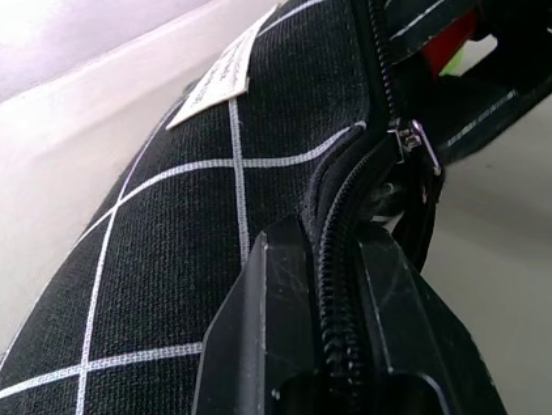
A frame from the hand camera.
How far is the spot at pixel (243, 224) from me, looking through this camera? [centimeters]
10.6 cm
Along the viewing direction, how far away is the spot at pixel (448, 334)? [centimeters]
6.4 cm
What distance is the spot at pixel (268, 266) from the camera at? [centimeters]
7.1 cm
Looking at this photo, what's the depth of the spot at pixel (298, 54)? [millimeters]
124 mm
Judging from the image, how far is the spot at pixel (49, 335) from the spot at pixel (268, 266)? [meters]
0.062 m
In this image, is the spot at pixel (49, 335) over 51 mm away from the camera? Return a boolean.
True
